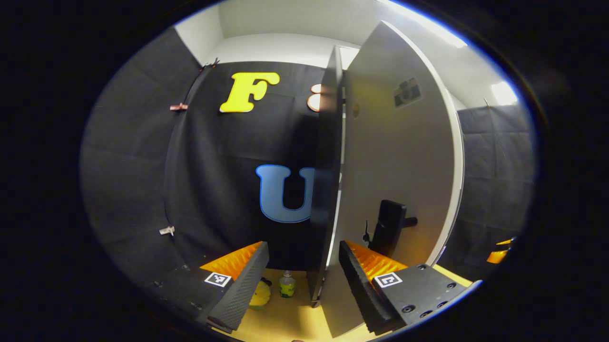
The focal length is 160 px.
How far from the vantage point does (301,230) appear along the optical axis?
69.7 centimetres

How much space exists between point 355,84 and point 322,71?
0.623 meters

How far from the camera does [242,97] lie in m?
0.653

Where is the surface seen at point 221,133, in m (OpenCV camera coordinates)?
(-0.398, -0.208, 0.633)

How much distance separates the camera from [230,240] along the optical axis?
61.4cm

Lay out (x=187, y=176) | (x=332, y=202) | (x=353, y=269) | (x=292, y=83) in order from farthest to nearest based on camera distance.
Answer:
(x=292, y=83), (x=187, y=176), (x=332, y=202), (x=353, y=269)

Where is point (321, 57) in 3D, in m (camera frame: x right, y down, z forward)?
(0.113, -0.850, 0.720)

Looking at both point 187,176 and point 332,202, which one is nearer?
point 332,202

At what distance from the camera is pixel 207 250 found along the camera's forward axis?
1.889 ft

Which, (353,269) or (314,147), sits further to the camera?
(314,147)

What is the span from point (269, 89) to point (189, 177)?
25.86 inches

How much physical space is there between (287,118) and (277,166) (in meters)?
0.274

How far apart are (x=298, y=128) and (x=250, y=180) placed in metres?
0.356

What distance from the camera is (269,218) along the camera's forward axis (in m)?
0.670

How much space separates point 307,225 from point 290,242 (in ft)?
0.426

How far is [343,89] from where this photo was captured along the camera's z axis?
33.5 centimetres

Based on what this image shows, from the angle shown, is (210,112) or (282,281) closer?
(282,281)

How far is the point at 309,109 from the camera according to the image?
0.710 meters

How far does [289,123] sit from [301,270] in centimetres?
92.1

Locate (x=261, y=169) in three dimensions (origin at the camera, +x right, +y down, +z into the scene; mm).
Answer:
(-196, -10, 668)

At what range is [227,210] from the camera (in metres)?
0.623

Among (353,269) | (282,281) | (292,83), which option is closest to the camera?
(353,269)

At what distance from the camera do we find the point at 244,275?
78 mm
